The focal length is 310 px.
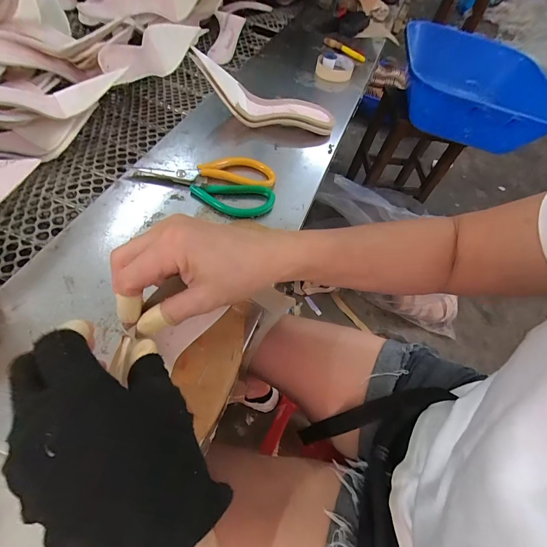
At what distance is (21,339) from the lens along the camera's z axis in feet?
0.889

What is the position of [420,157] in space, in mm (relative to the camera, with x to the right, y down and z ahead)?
(761, -602, 1611)

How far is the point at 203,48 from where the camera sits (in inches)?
26.65

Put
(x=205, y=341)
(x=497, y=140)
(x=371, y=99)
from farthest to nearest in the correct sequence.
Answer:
(x=371, y=99) → (x=497, y=140) → (x=205, y=341)

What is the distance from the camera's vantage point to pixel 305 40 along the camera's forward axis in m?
0.695

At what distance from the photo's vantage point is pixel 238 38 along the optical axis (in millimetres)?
683

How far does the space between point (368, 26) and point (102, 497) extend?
3.245 ft

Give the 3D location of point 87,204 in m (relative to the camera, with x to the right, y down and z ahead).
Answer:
(-0.224, -0.083, 0.373)

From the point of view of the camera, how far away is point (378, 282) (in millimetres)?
291

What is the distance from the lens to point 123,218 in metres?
0.356

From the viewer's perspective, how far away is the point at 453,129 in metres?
1.014

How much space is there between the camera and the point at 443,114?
1032 mm

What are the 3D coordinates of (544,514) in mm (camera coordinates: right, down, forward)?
(130, 116, 149)

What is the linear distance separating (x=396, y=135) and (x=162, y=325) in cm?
120.9

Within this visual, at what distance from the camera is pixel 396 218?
94.7 centimetres

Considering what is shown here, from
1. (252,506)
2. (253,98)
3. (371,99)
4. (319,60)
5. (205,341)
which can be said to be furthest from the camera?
(371,99)

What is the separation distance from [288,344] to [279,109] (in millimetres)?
358

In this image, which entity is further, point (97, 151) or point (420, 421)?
point (97, 151)

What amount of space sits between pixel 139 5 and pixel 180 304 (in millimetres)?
778

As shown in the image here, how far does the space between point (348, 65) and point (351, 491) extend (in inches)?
29.07

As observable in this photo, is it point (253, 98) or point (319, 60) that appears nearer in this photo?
point (253, 98)

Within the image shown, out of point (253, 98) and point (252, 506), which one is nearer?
point (252, 506)

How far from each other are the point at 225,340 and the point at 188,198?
191mm
